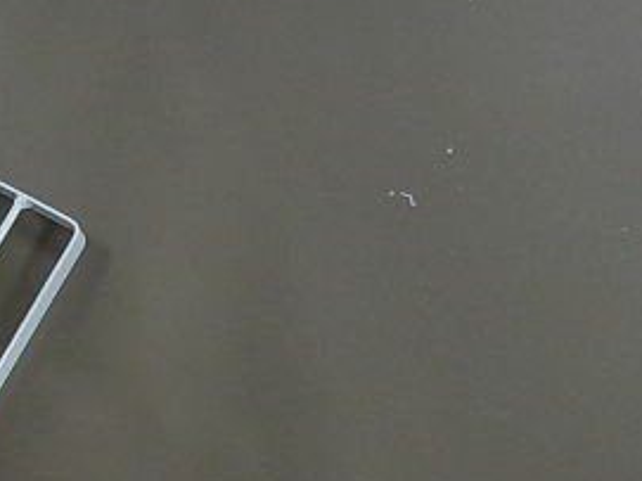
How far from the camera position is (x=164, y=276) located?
42.7 cm

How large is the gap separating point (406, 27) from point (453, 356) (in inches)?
5.43

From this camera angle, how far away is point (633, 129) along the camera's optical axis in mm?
452

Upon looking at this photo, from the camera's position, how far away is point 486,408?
41.8 cm

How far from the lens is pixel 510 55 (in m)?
0.46

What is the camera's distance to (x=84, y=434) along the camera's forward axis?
409mm

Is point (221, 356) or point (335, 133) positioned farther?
point (335, 133)

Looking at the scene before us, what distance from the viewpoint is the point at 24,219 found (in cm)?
43.0

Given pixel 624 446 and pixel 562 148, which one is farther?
pixel 562 148

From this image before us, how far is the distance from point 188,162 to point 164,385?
90mm

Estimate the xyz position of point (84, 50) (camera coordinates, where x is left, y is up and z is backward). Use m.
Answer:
(0.096, 0.077, -0.453)

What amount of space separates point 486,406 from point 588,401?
0.128 feet

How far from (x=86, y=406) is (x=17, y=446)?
0.03m

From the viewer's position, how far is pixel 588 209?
17.40 inches

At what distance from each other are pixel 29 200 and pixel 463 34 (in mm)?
187

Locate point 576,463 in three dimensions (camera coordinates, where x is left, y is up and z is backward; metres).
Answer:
(-0.096, -0.084, -0.413)

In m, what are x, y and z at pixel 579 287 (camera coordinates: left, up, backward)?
(-0.100, -0.019, -0.433)

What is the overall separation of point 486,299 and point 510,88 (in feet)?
0.29

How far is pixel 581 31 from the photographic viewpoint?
464mm

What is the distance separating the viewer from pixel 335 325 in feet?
1.39

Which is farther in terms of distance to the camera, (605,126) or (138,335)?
(605,126)
